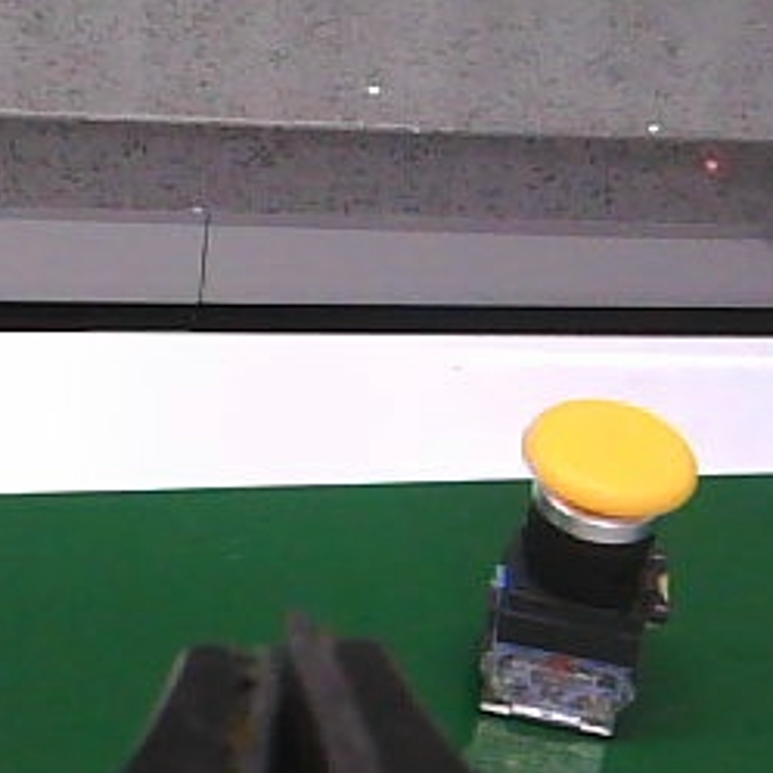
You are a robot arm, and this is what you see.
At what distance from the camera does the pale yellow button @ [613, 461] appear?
32.6 centimeters or so.
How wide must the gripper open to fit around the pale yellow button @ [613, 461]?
My estimate is 3.6 centimeters.
